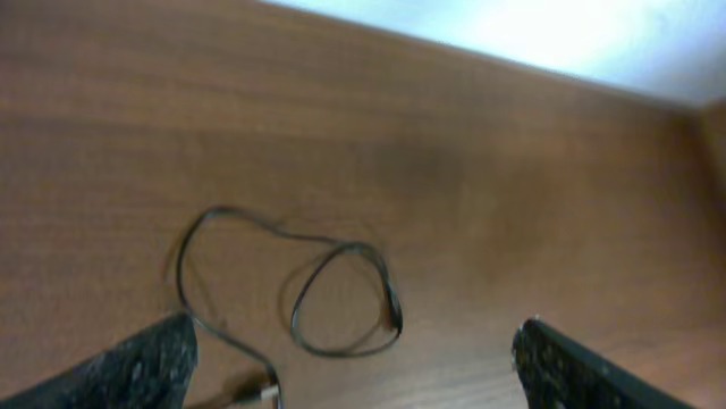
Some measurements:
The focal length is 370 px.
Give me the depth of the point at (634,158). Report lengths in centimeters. 60.7 cm from the camera.
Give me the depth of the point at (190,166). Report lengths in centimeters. 30.1 cm from the camera.
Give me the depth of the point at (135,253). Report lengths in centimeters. 26.9 cm from the camera.
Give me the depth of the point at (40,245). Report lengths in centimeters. 24.6 cm from the camera.
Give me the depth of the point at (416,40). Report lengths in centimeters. 45.6 cm from the camera.
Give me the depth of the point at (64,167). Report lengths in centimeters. 26.4 cm from the camera.
